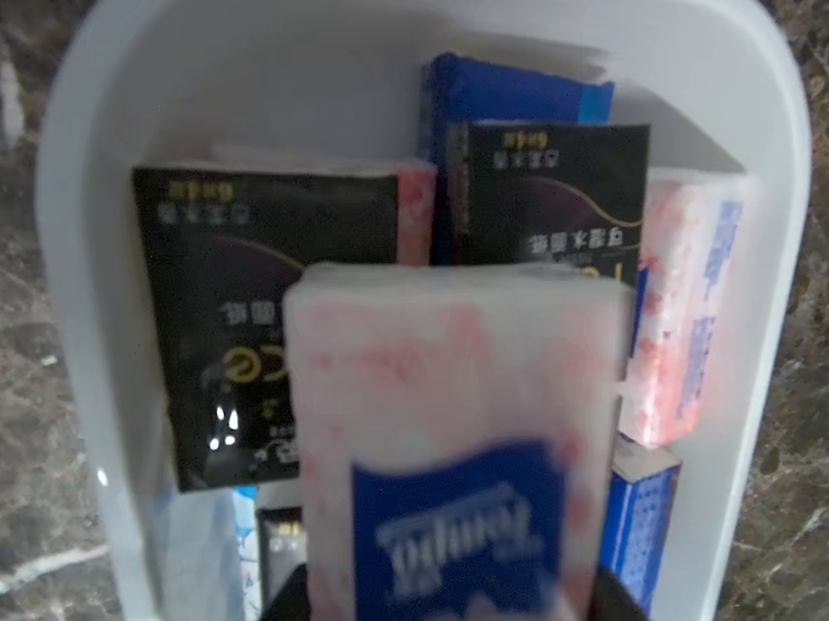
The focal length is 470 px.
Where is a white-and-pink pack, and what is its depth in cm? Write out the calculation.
Location: (456, 370)
Edges: (303, 507), (603, 507)
Size in the image = 603 − 303 = 300 px
Real size ≈ 4.6 cm
Distance from the camera = focal length × real size / size in the image = 470 × 4.6 / 300 = 7.2 cm
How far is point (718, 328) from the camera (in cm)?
14.3
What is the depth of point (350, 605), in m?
0.072
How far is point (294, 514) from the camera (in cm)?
11.2
